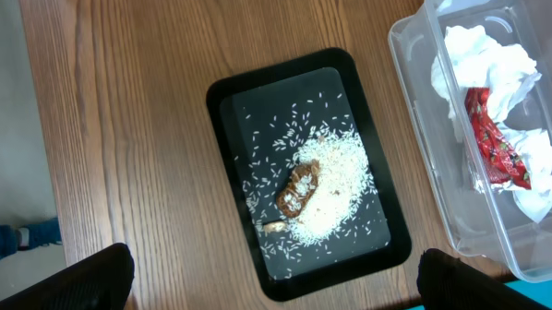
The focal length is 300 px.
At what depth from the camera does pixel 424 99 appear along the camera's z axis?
395 millimetres

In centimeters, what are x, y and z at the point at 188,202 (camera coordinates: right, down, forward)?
(-11.3, 6.2, 39.0)

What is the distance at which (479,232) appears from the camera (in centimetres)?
38.3

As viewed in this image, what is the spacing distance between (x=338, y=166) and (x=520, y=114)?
0.831 ft

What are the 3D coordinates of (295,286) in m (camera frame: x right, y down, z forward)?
(0.025, 0.168, 0.381)

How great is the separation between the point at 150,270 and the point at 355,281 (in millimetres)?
265

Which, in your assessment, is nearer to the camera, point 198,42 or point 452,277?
point 452,277

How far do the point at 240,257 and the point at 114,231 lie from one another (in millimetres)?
166

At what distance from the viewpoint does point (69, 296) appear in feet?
0.220

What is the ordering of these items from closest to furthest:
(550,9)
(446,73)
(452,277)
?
1. (452,277)
2. (446,73)
3. (550,9)

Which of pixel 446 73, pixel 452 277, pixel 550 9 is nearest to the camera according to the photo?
pixel 452 277

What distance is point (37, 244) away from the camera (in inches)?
45.74

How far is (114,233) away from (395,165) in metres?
0.377

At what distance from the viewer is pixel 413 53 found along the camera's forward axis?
1.308 feet

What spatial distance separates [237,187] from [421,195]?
24.2 centimetres

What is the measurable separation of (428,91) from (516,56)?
0.374 ft

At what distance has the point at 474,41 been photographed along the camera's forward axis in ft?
1.244

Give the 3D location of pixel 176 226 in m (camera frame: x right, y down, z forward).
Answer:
(-0.129, 0.093, 0.388)

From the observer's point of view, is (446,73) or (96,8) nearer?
(446,73)

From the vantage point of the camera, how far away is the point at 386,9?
0.409m

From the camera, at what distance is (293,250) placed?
15.22 inches

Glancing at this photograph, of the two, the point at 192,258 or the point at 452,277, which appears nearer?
the point at 452,277

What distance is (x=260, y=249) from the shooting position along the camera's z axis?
387mm
